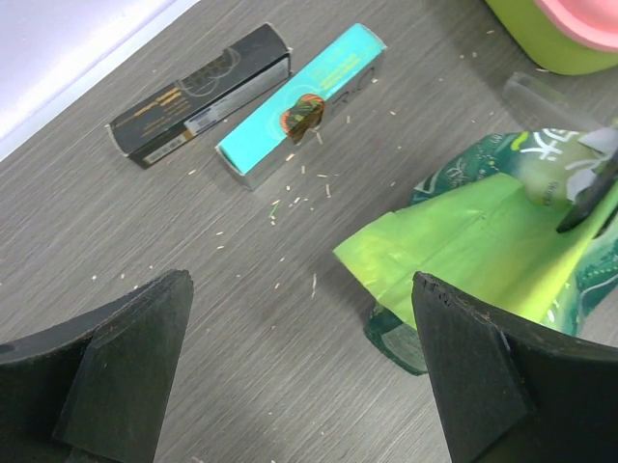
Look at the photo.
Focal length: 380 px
**Question:** If one sentence says the litter box @ 570,36 is not left of centre and another says the litter box @ 570,36 is not right of centre, which sentence is correct, the first or the second?
**Answer:** the first

**Question:** If an object at the centre and the litter box @ 570,36 were listed from right to left, would the litter box @ 570,36 be listed after or before the centre object?
**Answer:** before

